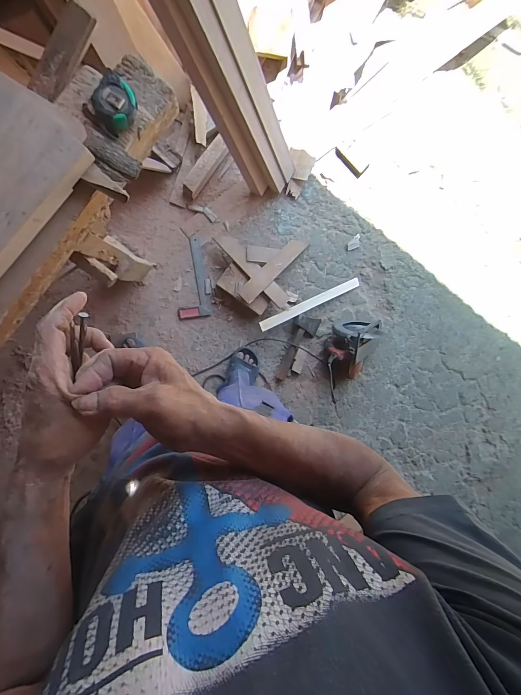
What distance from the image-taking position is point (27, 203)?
0.507m

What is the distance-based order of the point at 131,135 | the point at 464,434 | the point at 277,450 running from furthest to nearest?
the point at 464,434, the point at 131,135, the point at 277,450

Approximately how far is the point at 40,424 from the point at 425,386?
1508 mm

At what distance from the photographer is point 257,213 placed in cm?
130.8

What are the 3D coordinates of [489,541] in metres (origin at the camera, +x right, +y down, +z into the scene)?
(0.184, 0.156, 0.271)

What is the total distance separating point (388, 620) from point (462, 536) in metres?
0.121

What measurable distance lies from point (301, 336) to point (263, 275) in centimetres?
27.9

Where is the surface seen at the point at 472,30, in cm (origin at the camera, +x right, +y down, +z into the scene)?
(88.4, -131.8, 139.9)

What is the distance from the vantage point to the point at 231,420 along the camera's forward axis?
0.315 metres

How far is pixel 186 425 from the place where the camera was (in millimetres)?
288

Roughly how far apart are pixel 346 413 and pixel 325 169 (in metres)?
1.001

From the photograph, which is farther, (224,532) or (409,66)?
(409,66)

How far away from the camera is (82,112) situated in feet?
1.847

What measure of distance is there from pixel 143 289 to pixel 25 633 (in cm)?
110.3

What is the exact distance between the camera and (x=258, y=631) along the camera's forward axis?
0.190 m

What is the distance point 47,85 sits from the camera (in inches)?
23.94

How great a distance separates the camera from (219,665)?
180 mm

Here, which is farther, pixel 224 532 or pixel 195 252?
pixel 195 252

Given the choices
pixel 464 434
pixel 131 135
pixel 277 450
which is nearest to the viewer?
pixel 277 450

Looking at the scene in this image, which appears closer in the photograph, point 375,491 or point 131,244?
point 375,491

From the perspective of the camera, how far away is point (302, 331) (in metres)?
1.313

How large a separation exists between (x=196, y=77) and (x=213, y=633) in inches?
43.33

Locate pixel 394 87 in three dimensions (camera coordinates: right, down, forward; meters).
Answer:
(0.508, -0.986, 1.278)
